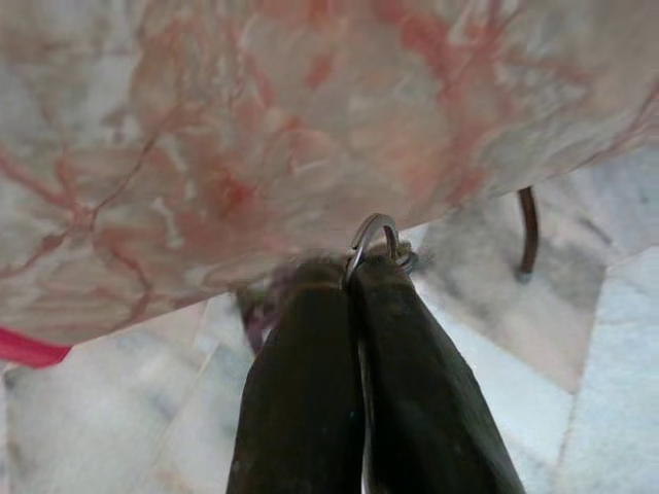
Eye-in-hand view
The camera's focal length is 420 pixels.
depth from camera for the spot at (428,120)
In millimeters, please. around 353 millimeters
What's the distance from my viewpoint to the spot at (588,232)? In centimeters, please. around 76.9 centimeters
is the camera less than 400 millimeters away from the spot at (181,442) no
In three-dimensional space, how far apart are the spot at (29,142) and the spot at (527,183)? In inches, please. around 20.0 inches
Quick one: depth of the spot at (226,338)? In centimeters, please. around 73.1 centimeters
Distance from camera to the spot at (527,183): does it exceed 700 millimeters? no
